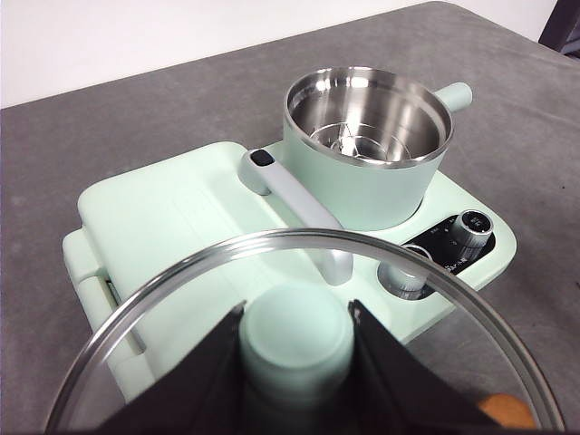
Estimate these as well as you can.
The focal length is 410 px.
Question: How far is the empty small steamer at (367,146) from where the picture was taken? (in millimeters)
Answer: 450

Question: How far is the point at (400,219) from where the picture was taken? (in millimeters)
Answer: 395

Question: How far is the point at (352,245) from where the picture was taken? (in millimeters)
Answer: 180

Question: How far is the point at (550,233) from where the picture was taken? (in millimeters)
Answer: 488

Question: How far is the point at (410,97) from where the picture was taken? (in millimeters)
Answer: 416

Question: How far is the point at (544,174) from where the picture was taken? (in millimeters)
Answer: 564

